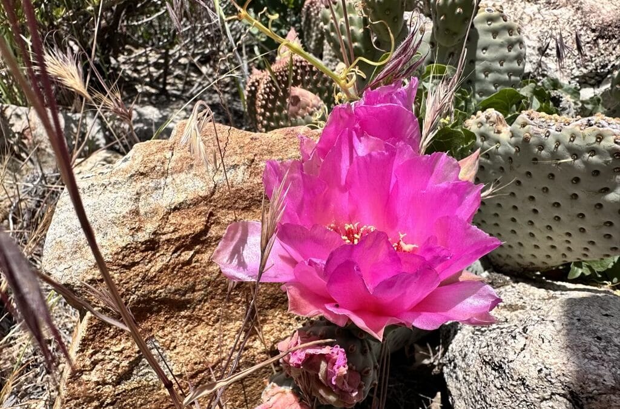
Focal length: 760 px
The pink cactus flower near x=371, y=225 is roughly 8.2 cm across.
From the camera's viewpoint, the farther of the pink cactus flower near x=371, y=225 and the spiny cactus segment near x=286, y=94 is the spiny cactus segment.
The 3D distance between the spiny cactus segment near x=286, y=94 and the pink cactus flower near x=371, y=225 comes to 15.6 cm.
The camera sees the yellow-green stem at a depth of 28.0 cm.
